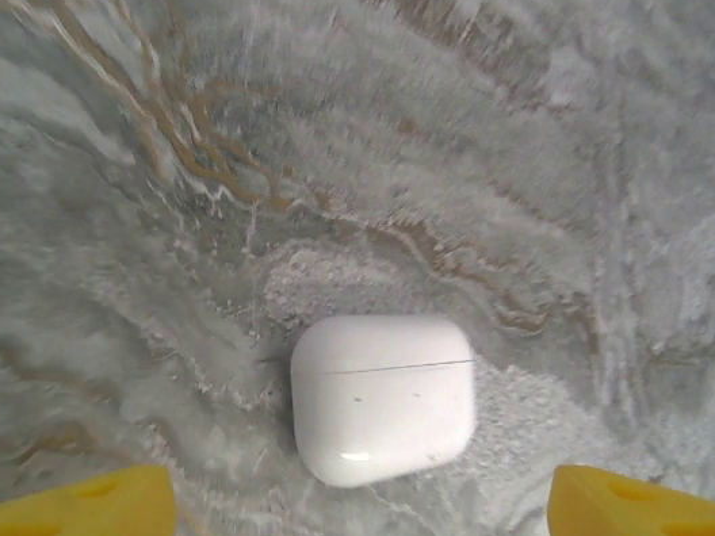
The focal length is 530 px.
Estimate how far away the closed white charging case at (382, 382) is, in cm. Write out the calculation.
True size ≈ 4.3 cm
Endpoints: (379, 316), (388, 478)
Apparent size = sqrt((388 - 379)^2 + (478 - 316)^2) = 162 px
Distance from the camera = focal length * true size / apparent size = 530 * 4.3 / 162 = 14.1 cm
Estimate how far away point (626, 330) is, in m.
0.256
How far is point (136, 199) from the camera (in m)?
0.127
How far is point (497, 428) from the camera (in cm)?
19.3
